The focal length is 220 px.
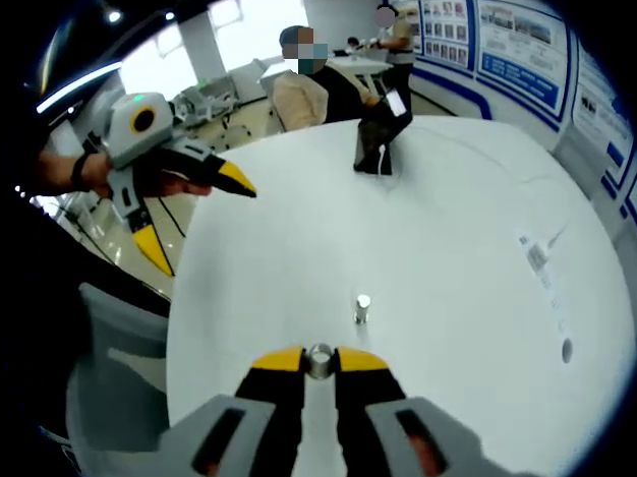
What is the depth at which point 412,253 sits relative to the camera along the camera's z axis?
262mm

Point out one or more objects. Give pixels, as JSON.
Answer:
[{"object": "spring", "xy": [320, 359]}]

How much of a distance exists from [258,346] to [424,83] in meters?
3.72

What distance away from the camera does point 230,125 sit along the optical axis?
283.7 cm

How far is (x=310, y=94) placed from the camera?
2.301 ft

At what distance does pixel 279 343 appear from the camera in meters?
0.22

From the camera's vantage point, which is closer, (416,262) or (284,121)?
(416,262)

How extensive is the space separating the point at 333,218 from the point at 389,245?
0.09 metres

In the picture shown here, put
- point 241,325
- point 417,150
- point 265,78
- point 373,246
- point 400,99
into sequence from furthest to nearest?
1. point 265,78
2. point 417,150
3. point 400,99
4. point 373,246
5. point 241,325

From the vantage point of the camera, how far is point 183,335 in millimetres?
235

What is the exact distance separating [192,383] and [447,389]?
305 millimetres

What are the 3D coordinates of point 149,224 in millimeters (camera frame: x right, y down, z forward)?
(-143, -14, 139)

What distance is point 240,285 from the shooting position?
273 millimetres

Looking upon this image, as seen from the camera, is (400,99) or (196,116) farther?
(196,116)

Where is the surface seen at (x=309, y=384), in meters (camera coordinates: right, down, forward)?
(-0.010, 0.154, 0.187)

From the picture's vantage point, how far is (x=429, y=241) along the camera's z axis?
268 mm

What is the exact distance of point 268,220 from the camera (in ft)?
1.11

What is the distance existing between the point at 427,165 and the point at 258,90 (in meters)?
4.21
